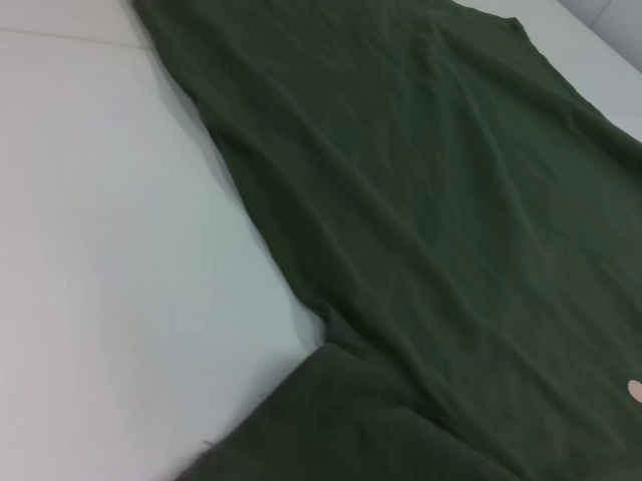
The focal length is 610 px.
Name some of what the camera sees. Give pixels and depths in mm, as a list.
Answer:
- table (100, 251): 243 mm

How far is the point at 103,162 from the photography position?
10.98 inches

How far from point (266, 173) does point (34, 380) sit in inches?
6.26

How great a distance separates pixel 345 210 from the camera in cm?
32.5

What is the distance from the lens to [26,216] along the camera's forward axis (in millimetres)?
239

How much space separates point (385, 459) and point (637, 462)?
138 mm

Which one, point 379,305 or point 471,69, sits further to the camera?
point 471,69

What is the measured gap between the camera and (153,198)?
0.276m

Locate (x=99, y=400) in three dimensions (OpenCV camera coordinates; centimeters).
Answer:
(-7.0, 5.1, 20.0)

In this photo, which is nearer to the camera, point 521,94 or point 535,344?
point 535,344

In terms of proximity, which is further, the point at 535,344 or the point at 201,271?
the point at 535,344

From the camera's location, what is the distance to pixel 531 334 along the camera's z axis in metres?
0.321

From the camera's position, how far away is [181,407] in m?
0.210

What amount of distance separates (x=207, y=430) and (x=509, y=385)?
0.468 feet

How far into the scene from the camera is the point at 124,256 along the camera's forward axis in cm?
24.6

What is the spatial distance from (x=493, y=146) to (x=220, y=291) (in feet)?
0.927

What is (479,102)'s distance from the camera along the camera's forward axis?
0.526 m

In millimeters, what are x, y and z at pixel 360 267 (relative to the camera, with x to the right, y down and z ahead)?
(22, 11, 293)
